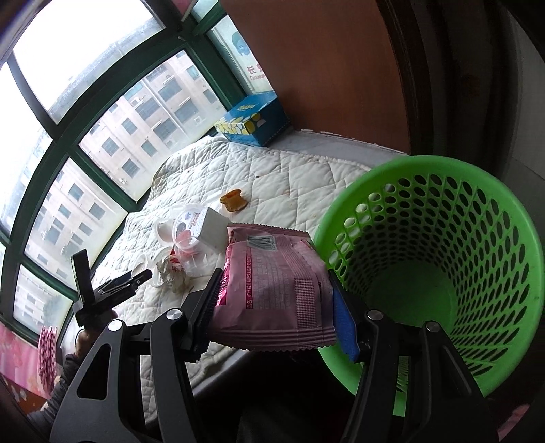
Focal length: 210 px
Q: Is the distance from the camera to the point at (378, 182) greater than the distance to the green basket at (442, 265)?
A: no
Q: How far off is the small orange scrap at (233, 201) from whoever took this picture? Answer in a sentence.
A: The camera sees the small orange scrap at (233, 201) at a depth of 15.4 inches.
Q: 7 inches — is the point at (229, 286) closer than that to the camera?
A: yes
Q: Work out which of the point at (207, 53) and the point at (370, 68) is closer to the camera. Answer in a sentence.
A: Between the point at (207, 53) and the point at (370, 68), the one that comes first in depth is the point at (370, 68).
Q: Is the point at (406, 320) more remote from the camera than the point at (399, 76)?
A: yes
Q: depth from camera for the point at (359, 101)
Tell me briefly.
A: The point at (359, 101) sits 10.8 inches from the camera.
